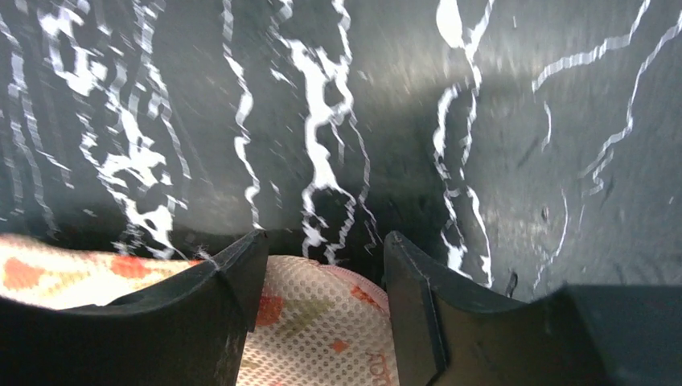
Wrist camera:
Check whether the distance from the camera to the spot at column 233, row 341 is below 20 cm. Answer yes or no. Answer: yes
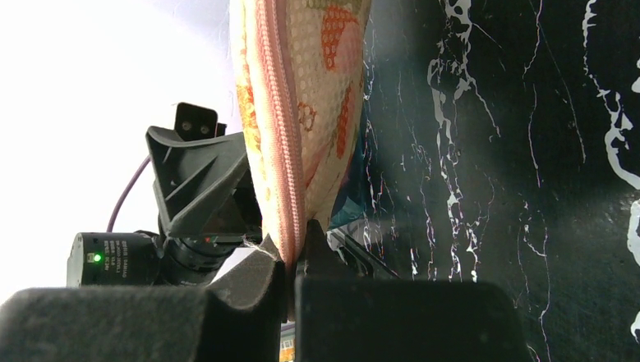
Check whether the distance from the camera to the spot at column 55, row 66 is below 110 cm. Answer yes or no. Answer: yes
